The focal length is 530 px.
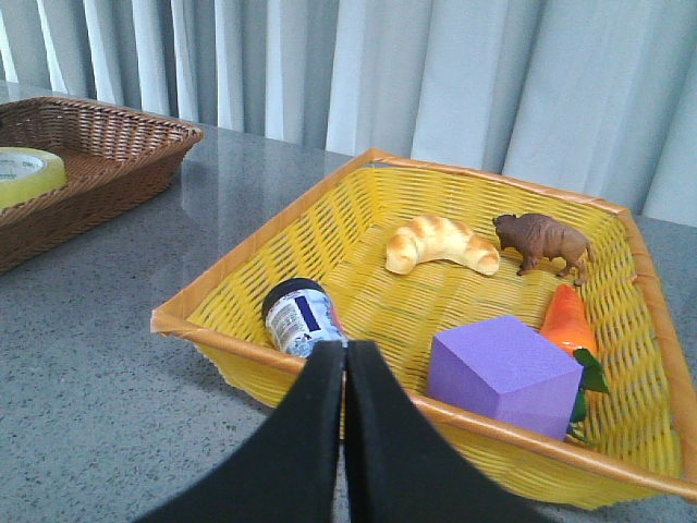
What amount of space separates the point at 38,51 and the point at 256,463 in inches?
39.21

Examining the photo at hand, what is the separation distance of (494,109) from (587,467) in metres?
0.469

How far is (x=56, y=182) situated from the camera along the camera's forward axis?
48.4 cm

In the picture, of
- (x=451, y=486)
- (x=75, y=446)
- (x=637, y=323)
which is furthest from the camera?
(x=637, y=323)

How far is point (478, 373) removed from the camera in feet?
0.874

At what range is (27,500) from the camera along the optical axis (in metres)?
0.258

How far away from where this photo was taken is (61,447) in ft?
0.936

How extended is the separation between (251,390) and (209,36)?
0.571 m

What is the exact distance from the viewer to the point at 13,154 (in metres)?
0.488

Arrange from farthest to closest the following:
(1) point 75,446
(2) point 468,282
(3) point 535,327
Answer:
(2) point 468,282 → (3) point 535,327 → (1) point 75,446

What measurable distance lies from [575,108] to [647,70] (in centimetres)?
7.6

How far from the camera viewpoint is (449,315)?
39.7 centimetres

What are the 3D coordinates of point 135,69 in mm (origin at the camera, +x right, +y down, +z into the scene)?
(-321, -268, 795)

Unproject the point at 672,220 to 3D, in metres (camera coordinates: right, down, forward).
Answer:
(0.357, -0.033, 0.601)

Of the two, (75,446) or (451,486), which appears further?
(75,446)

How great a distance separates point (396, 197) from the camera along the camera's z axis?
0.513 m

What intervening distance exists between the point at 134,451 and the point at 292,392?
0.240 m

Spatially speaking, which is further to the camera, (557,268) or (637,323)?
(557,268)

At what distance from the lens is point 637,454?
0.849ft

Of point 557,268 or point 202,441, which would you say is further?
point 557,268

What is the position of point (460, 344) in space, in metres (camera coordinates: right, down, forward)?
(0.058, 0.051, 0.288)

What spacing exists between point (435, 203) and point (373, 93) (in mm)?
222

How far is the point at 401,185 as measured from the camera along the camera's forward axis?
512mm
